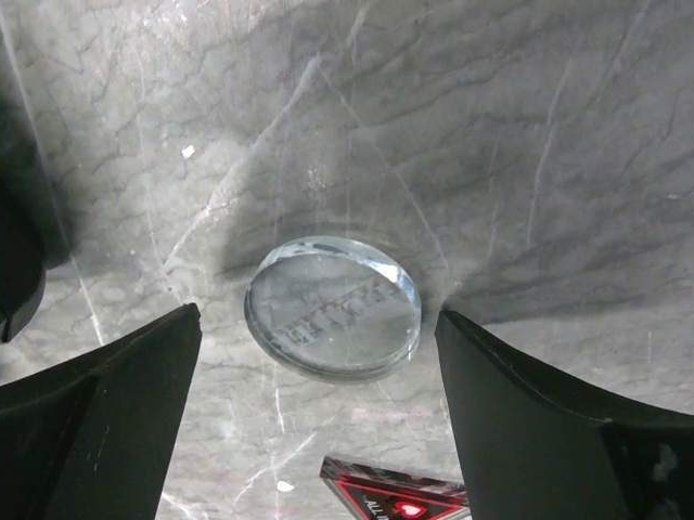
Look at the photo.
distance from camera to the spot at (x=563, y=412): 7 cm
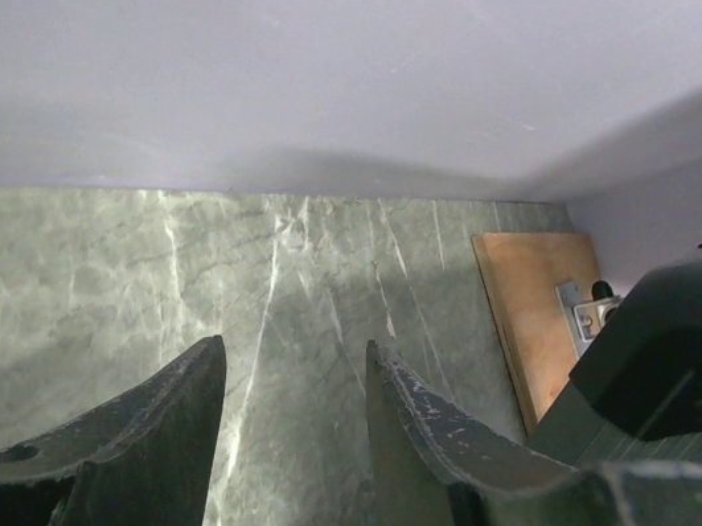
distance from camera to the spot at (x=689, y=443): 15 cm
